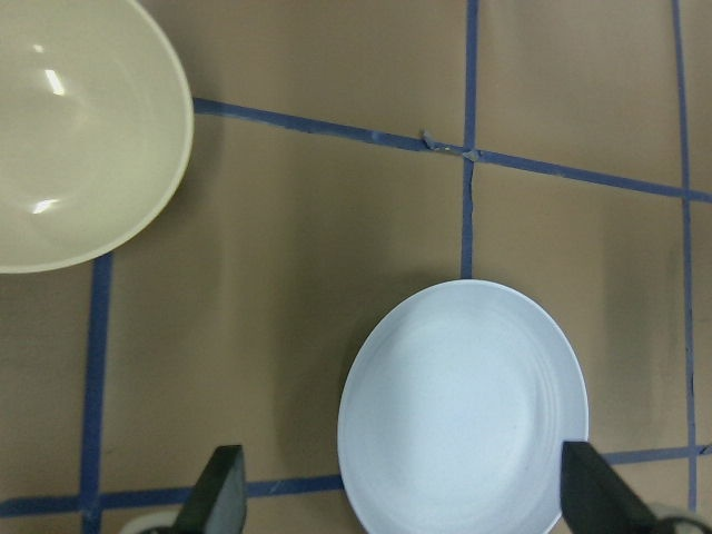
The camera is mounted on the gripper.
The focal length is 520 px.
The range from the camera to the surface at (607, 402) is 434 millimetres.
The surface at (286, 427) lies at roughly 330 millimetres from the camera.
For the surface at (278, 205) versus the surface at (33, 436), the deeper object is the surface at (278, 205).
The surface at (217, 251) has a depth from the camera of 322 millimetres.
Looking at the surface at (36, 445) and the surface at (318, 248), the camera sits closer to the surface at (36, 445).
